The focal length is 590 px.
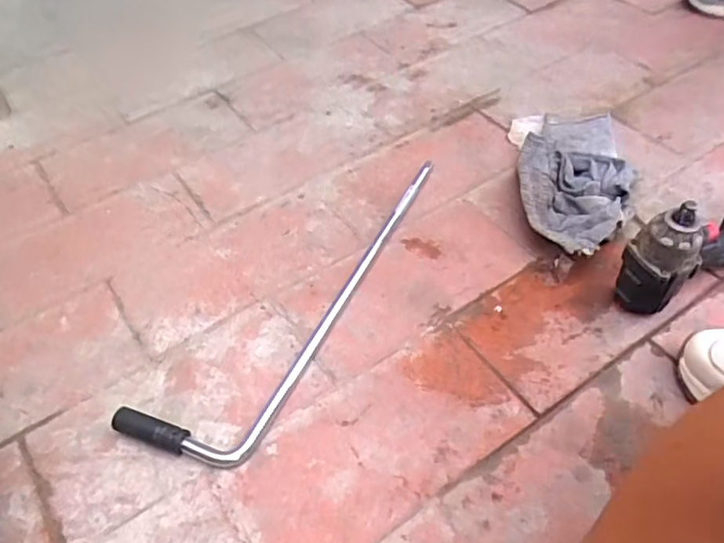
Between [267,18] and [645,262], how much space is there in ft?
2.76

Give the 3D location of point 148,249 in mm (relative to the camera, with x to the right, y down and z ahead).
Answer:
(-278, -29, 768)

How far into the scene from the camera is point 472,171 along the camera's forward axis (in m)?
0.84

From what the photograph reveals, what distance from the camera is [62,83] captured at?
0.98m

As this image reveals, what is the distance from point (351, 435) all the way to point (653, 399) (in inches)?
12.48

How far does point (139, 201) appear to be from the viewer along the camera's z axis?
2.727 feet

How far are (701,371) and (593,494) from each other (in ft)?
0.56

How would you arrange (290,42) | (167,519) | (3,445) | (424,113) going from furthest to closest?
1. (290,42)
2. (424,113)
3. (3,445)
4. (167,519)

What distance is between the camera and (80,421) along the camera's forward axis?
2.045 ft

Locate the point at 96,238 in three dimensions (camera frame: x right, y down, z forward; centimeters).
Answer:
(-35.2, -4.3, 78.4)

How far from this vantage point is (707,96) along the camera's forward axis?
3.145 ft

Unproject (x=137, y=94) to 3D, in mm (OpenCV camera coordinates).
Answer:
(-376, -297, 990)

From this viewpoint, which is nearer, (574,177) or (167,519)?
(167,519)

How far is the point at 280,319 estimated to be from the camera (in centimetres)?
69.2

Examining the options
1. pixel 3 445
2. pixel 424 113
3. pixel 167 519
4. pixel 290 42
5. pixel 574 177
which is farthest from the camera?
pixel 290 42

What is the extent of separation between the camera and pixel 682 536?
0.27m

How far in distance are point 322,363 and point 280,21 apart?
72.4 centimetres

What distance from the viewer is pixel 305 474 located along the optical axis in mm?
576

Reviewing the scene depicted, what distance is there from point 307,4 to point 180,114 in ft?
1.21

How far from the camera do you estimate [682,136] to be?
34.61 inches

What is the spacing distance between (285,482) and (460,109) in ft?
2.06

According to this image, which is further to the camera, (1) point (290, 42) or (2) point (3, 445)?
(1) point (290, 42)

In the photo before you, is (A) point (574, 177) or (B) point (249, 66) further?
(B) point (249, 66)
